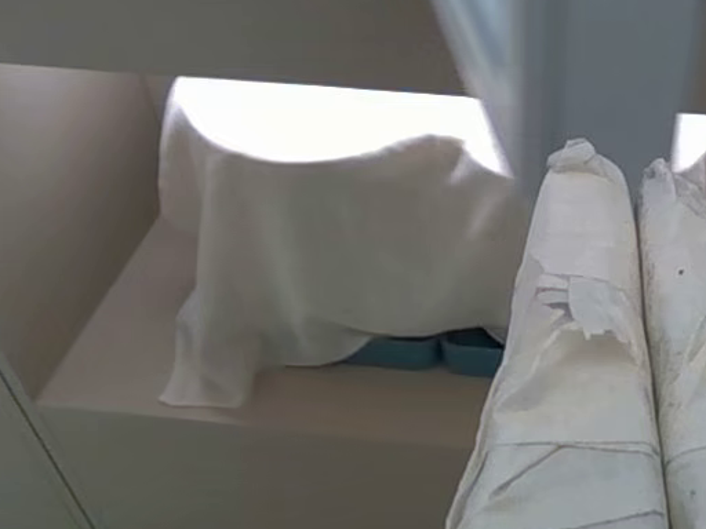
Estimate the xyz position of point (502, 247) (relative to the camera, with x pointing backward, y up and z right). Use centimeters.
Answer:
(-77.5, 1.5, 13.1)

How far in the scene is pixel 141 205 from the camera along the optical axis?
3.661ft

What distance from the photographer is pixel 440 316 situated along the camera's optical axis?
853mm

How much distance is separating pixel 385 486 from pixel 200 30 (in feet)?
1.696

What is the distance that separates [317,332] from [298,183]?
0.532ft

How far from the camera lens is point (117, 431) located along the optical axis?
968 millimetres

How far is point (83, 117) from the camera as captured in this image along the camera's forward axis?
0.998m

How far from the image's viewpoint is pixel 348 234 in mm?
828

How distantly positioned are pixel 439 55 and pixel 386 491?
521mm

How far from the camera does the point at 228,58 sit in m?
0.608

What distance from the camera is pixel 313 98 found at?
0.842 metres

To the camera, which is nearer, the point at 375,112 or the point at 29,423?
the point at 375,112

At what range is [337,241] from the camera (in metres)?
0.834

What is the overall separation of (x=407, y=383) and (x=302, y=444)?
0.116 metres

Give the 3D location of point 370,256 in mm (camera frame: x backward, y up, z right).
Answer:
(-836, 7, 19)

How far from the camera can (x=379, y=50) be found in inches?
22.46

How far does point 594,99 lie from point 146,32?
0.420m

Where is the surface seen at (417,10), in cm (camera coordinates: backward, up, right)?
(-53.9, 15.2, 3.9)

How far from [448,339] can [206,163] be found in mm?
283
